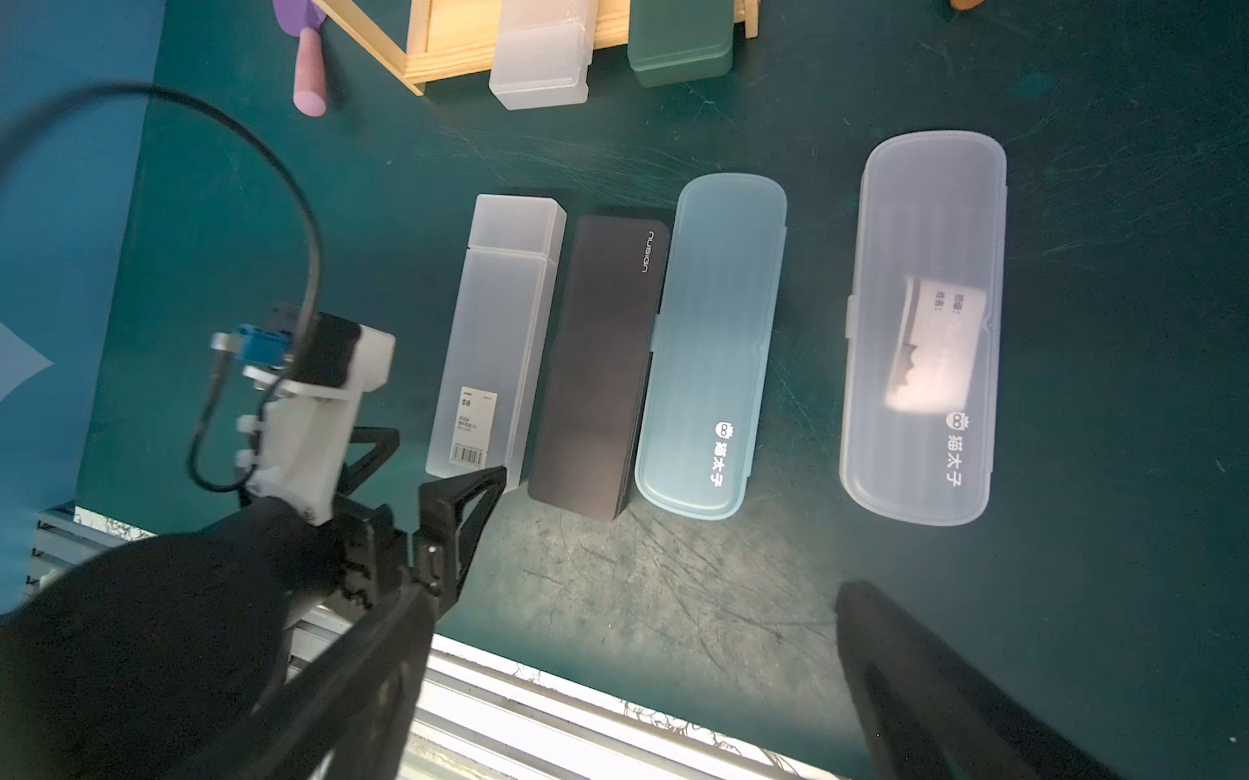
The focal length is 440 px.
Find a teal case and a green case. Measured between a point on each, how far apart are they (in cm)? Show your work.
Teal case: at (713, 326), depth ≈ 29.6 cm
Green case: at (678, 30), depth ≈ 29.2 cm
Difference across the image ≈ 18.5 cm
Depth difference = 29.6 - 29.2 = 0.4 cm
Distance = √(difference across the image² + depth difference²) = √(18.5² + 0.4²) = 18.5 cm
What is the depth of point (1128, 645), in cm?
23.1
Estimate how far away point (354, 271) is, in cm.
41.1
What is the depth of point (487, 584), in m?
0.340
